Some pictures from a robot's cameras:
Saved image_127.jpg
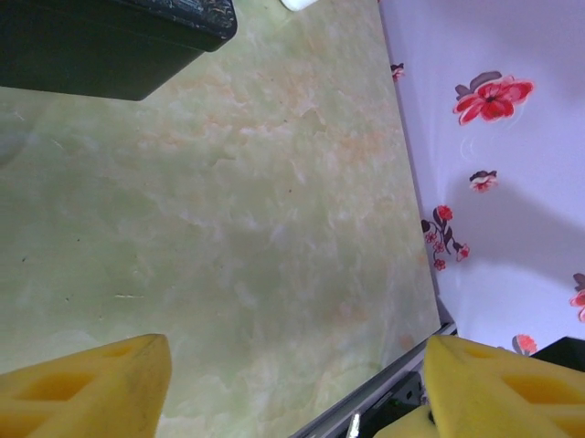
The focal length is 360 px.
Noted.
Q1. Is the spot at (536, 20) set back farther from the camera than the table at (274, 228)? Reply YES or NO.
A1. YES

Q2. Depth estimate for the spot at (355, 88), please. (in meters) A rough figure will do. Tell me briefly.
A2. 0.50 m or so.

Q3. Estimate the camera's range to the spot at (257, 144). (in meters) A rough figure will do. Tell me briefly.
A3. Approximately 0.31 m.

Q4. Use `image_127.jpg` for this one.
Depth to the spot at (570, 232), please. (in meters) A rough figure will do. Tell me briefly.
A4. Maybe 0.54 m.

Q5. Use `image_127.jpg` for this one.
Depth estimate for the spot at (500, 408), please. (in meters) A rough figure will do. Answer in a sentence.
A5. Its depth is about 0.06 m.

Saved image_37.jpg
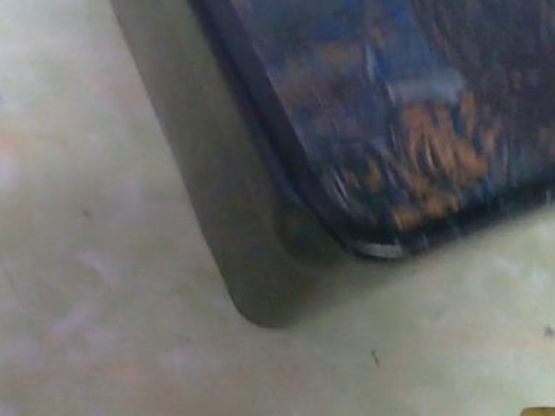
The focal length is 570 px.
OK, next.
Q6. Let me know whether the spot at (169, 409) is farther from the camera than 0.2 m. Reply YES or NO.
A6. NO

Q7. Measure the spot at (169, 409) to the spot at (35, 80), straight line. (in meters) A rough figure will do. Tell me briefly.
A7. About 0.11 m, straight-line.

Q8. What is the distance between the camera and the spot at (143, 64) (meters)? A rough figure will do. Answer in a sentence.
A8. That's 0.16 m.

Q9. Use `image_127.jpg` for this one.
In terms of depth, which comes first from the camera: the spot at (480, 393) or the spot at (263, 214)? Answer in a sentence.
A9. I'd say the spot at (480, 393).

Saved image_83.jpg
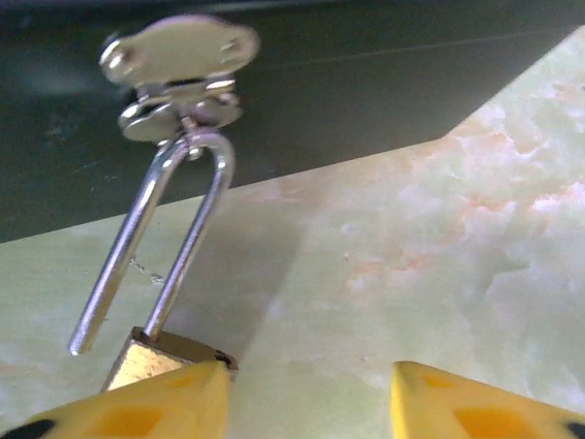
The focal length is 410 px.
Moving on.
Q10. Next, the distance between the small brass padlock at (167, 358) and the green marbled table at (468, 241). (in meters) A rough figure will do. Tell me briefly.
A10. Around 0.12 m, point to point.

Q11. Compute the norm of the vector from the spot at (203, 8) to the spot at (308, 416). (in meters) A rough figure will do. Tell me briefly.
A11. Approximately 0.12 m.

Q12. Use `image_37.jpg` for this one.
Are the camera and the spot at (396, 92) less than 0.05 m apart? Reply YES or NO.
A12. NO

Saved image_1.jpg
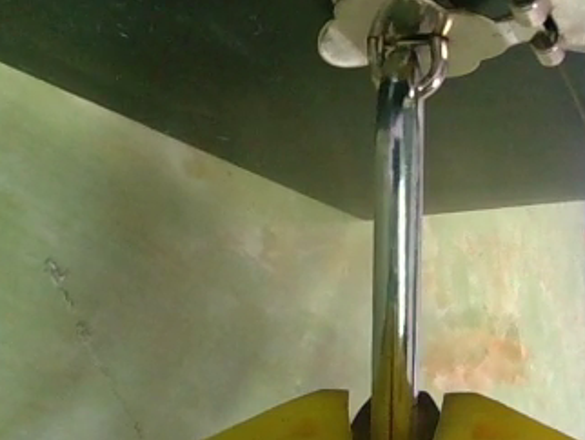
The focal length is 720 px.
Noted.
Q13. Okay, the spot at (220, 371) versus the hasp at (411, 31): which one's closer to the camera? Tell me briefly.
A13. The hasp at (411, 31), by the look of it.

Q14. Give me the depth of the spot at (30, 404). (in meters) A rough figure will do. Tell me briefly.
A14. Close to 0.10 m.

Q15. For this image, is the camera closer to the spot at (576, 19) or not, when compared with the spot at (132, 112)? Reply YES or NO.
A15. YES

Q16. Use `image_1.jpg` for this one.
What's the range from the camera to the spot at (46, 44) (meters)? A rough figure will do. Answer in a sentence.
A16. I'd estimate 0.10 m.

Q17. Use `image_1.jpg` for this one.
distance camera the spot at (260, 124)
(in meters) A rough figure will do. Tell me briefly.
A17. About 0.12 m from the camera.

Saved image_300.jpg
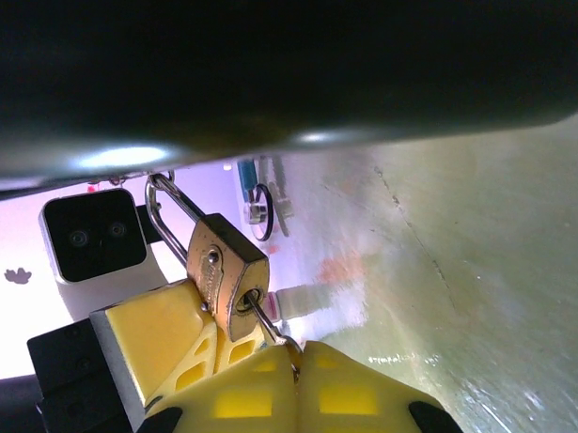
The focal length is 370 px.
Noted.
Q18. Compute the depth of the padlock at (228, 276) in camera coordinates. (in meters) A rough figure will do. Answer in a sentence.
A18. It's 0.10 m away.

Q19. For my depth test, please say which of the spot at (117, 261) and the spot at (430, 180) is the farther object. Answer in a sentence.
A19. The spot at (117, 261) is the farther one.

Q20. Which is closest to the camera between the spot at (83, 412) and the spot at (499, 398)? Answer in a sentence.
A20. That would be the spot at (499, 398).

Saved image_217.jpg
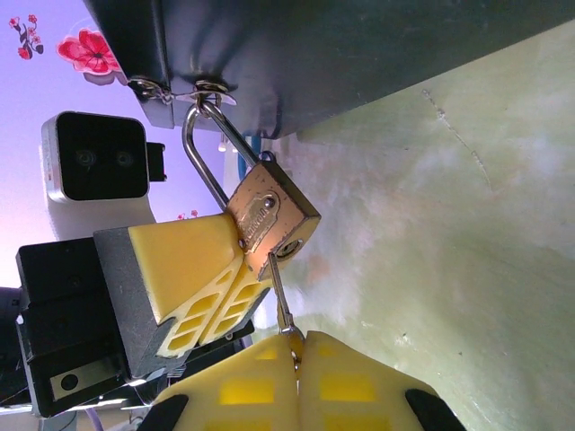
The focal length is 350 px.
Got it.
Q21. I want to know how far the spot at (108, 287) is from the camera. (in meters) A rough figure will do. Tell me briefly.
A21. Maybe 0.14 m.

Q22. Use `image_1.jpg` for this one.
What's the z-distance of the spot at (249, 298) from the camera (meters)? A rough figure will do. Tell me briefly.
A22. Somewhere near 0.15 m.

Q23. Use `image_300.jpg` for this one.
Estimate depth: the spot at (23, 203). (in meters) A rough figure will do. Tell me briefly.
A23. Depth: 0.63 m.

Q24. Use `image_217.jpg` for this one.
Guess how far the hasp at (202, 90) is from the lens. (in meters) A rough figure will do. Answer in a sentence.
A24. I'd estimate 0.12 m.

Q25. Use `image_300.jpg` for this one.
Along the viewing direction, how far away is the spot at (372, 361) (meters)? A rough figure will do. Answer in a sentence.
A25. The depth is 0.13 m.

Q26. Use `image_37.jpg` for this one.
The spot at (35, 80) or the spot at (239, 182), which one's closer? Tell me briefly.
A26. Should be the spot at (239, 182).

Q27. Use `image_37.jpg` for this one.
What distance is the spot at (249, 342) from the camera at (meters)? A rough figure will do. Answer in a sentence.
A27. I'd say 0.16 m.

